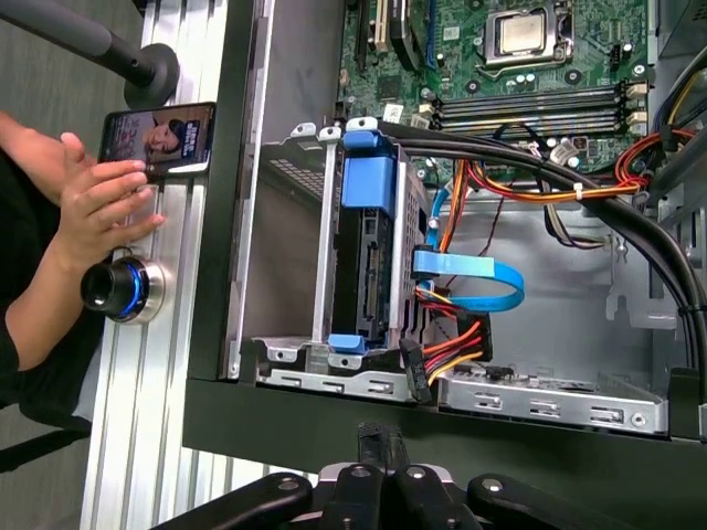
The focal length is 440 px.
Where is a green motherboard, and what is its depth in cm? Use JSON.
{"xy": [482, 63], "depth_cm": 36.3}
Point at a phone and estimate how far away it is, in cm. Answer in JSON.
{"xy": [170, 138], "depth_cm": 47.0}
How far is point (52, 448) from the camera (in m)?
0.845
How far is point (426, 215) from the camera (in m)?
0.309
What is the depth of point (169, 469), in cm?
42.9
